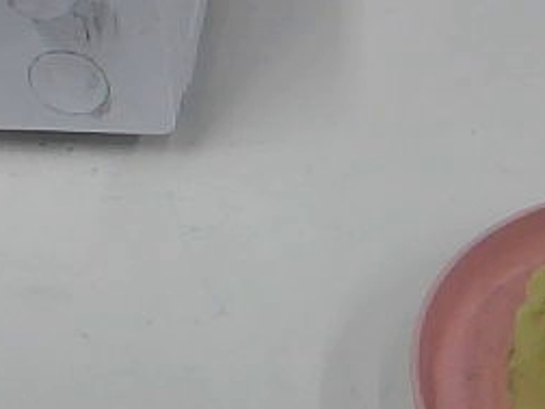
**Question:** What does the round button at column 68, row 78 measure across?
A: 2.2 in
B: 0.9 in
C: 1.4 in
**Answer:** C

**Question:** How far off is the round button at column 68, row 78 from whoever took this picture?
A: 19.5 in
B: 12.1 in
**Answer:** A

